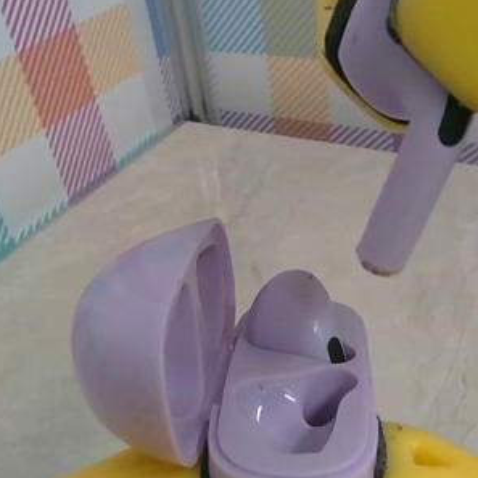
Moving the lid which way, left or right, would make it more off-centre in the picture?

Left

Wedging a spacer between the lid and the lilac earbud at (290, 317), should it be placed just right or left of the lid in the image?

Right

